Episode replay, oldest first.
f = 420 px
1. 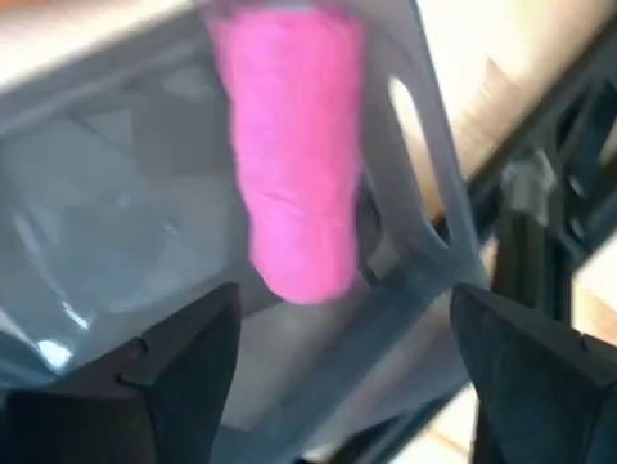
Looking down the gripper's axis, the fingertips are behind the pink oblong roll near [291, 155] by 3.5 cm.
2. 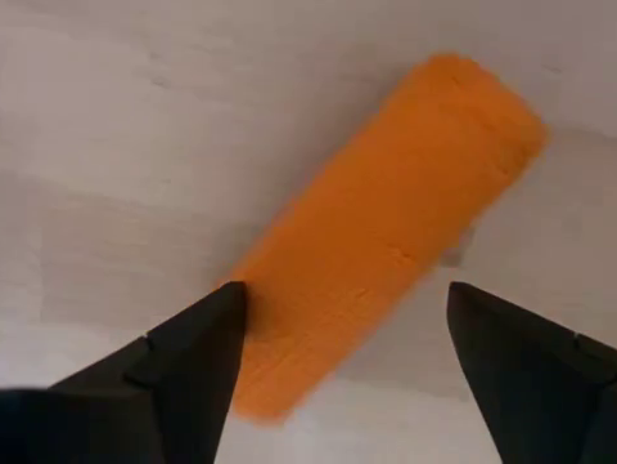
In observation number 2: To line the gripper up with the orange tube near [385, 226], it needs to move 0.7 cm right.
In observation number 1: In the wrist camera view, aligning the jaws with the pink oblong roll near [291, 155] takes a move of 1.8 cm left and 3.1 cm up.
